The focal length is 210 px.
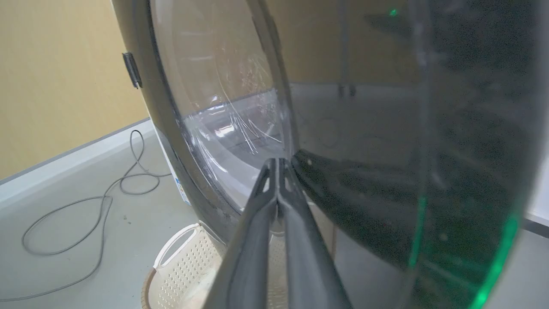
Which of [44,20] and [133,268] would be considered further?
[44,20]

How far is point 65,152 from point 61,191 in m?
0.167

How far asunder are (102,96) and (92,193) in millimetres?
407

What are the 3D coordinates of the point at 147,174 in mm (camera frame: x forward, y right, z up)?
(852, -512, -85)

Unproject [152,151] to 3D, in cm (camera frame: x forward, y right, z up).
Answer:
(98.1, -56.5, 1.3)

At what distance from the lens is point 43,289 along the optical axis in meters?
0.505

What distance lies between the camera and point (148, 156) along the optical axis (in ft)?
3.116

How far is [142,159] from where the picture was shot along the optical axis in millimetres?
935

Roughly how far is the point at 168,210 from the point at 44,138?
22.85 inches

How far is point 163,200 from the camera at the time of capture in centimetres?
74.8

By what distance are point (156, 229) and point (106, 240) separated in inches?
5.80

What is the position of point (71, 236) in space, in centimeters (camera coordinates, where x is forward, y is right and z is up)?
(63.1, -63.2, -25.7)

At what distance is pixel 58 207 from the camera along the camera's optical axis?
2.353 feet

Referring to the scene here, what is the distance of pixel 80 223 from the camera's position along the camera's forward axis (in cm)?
66.7

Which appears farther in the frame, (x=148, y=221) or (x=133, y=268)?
(x=148, y=221)

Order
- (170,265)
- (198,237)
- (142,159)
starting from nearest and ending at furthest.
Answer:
(170,265)
(198,237)
(142,159)

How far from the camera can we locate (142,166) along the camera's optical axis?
0.896 metres

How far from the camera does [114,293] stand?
0.506 metres

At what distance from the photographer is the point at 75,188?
0.793 m

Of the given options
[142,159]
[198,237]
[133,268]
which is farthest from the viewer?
[142,159]

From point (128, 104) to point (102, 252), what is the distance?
0.670 m

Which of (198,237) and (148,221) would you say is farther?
(148,221)

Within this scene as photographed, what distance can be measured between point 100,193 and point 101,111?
14.37 inches
